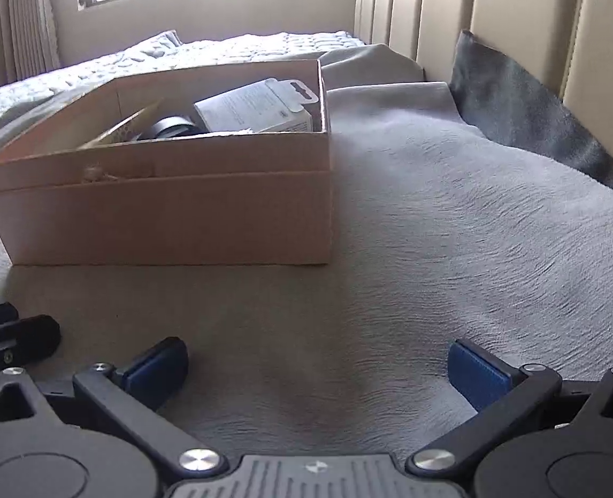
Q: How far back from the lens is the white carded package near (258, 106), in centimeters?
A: It's 27.1 centimeters away.
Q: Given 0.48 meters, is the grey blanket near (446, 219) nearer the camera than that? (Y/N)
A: Y
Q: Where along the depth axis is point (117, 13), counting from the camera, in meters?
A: 1.746 meters or so.
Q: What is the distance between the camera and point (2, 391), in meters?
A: 0.063 meters.
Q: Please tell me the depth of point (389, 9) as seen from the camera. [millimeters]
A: 682 millimeters or so.
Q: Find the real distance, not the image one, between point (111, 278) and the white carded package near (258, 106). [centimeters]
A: It's about 15.7 centimeters.
